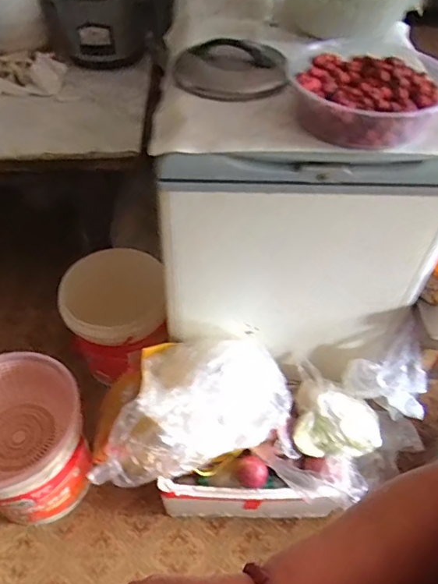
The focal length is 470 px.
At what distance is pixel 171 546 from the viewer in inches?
50.71

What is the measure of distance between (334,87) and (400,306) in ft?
1.957

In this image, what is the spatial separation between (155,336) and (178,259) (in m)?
0.424

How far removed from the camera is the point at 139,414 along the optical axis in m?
0.943

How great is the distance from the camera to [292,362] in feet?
4.288

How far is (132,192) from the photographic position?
4.786ft

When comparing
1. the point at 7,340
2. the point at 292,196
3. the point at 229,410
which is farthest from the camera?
the point at 7,340

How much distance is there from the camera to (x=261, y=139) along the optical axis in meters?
0.911

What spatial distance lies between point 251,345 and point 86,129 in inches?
33.53

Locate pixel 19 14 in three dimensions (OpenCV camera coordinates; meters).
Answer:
(-0.629, -0.872, 1.527)

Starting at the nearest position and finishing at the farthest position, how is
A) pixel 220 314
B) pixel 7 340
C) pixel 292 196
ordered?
pixel 292 196, pixel 220 314, pixel 7 340

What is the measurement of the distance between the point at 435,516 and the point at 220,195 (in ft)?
2.168

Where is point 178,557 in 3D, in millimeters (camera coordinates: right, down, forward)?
(-113, 731, 1279)

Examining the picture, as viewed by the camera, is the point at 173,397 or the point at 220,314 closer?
the point at 173,397

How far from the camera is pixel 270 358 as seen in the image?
3.715 ft

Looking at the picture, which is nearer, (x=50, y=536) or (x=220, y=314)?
(x=220, y=314)

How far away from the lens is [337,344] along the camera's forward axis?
1.286 m

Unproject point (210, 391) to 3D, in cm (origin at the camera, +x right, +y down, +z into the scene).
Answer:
(-1.8, 20.3, 96.5)

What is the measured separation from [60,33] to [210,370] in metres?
1.316

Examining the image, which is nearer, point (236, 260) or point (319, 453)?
point (236, 260)

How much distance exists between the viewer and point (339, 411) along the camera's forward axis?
1.222m

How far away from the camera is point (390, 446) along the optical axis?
1.296 metres

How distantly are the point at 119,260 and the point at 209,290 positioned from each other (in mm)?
475
